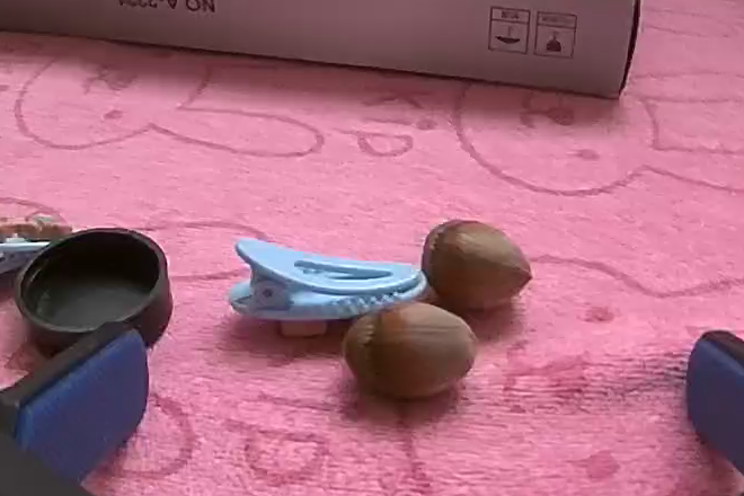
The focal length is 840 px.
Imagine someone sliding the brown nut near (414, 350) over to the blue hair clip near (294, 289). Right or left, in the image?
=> Left.
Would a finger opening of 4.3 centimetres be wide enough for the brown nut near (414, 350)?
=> Yes.
